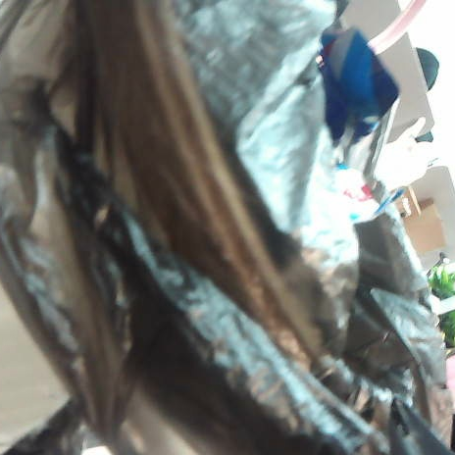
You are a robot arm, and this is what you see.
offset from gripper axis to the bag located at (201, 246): left by 0.008 meters / up by 0.029 meters
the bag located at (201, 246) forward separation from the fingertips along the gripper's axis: 0.021 meters
